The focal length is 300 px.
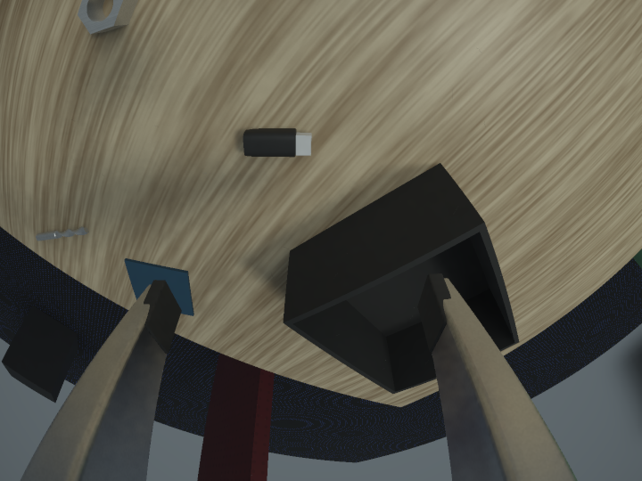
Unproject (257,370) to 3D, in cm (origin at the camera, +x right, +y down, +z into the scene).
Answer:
(-29.1, 59.7, 127.1)

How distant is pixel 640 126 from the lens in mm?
150

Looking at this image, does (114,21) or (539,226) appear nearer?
(114,21)

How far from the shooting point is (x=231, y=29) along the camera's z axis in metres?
0.135

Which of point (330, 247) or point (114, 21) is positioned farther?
point (330, 247)

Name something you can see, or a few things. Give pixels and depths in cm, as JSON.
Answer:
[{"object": "bin", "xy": [389, 308], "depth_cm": 28.2}, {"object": "plug", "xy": [276, 142], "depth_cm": 16.8}, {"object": "nut", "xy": [95, 14], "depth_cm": 10.8}, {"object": "tile", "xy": [172, 275], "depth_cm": 25.2}]

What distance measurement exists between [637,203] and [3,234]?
259.9cm

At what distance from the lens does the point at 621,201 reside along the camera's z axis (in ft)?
0.667

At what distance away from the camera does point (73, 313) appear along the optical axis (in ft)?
5.359

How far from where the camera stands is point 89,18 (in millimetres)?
104

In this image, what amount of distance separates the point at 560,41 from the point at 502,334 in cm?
24.4

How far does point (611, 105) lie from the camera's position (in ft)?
0.480

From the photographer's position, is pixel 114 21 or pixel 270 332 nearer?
pixel 114 21

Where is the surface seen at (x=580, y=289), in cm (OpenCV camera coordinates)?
(34.2, 6.5, 29.0)

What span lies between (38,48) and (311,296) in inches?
10.71

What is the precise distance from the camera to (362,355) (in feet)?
0.799

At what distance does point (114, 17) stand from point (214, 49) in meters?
0.066

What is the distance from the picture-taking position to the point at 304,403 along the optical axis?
2.404 metres
